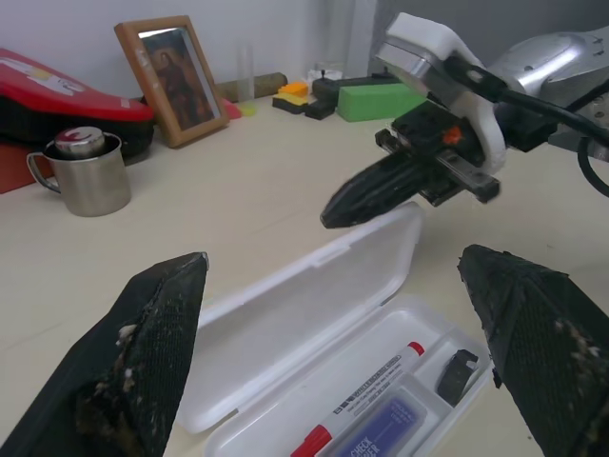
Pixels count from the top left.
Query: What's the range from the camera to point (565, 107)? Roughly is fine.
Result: 0.24 meters.
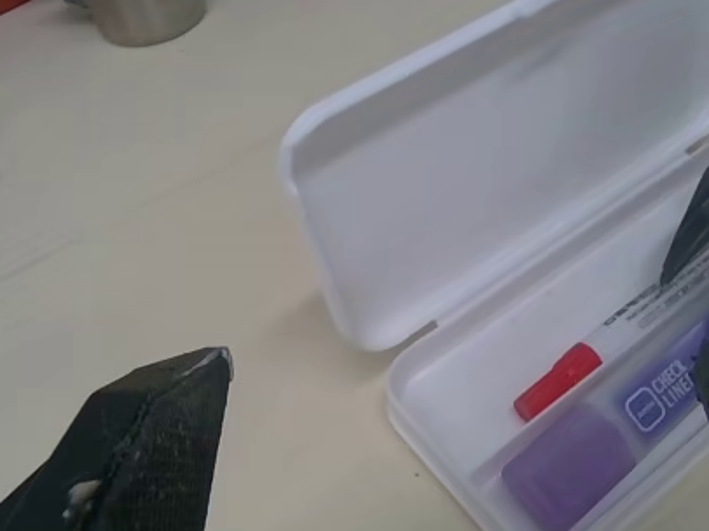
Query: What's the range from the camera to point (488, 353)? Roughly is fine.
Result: 0.26 meters.
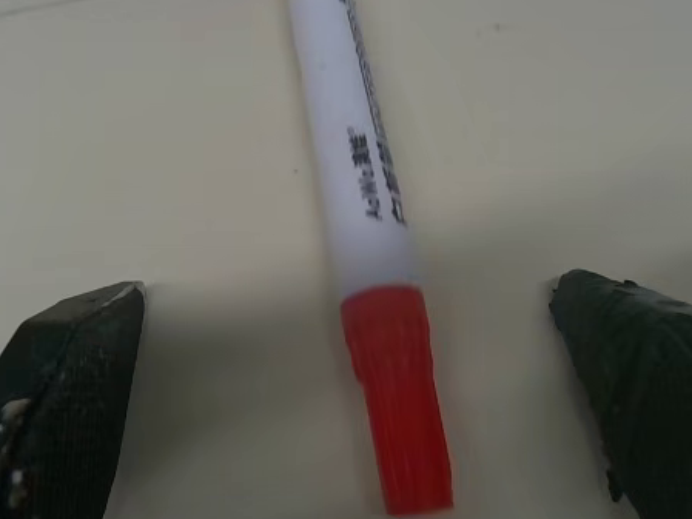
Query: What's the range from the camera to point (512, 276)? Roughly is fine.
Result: 0.12 meters.
